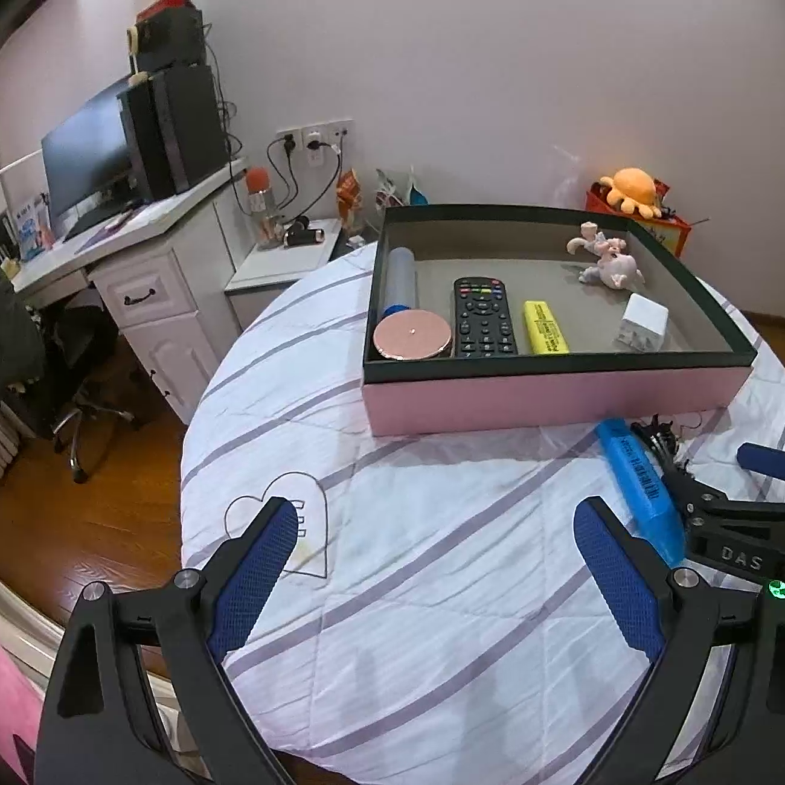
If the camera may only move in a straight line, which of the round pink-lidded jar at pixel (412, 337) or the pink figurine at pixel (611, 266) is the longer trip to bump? the pink figurine
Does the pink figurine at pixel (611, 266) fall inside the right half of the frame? yes
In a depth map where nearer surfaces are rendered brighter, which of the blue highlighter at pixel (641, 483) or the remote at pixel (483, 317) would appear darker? the remote
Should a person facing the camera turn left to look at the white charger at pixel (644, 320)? yes
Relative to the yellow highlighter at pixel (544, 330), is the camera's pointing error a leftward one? yes
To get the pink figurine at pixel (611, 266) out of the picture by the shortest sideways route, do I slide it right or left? right
